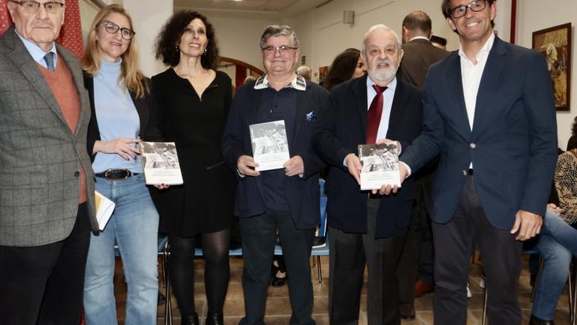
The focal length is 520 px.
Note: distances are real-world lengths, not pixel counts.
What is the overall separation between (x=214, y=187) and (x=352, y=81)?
934mm

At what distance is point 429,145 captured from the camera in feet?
8.41

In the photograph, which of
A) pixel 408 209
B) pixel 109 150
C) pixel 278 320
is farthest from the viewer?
pixel 278 320

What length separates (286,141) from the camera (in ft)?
8.61

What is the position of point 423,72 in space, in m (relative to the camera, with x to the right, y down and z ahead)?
(1.00, -0.66, 3.83)

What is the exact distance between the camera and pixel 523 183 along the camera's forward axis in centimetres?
236

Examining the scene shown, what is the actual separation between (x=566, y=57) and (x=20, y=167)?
548 cm

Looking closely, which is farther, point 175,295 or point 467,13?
point 175,295

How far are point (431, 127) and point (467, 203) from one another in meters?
0.42

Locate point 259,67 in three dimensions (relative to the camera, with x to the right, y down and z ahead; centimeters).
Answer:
(-84, -276, 1510)

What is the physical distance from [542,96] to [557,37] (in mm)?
3933

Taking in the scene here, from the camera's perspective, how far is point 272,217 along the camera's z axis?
9.11ft

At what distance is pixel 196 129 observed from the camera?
2.76 meters

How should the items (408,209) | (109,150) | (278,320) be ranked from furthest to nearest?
(278,320)
(408,209)
(109,150)

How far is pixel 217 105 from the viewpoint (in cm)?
282

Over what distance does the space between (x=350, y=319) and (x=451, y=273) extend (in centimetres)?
64

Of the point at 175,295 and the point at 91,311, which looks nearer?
the point at 91,311

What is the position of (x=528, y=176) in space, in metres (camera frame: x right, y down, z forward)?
(1.08, 0.06, 2.33)

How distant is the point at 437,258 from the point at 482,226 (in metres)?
0.30

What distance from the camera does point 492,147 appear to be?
235 cm

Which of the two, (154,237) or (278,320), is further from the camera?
(278,320)

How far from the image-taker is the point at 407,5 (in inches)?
346

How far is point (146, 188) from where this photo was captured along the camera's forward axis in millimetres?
2485
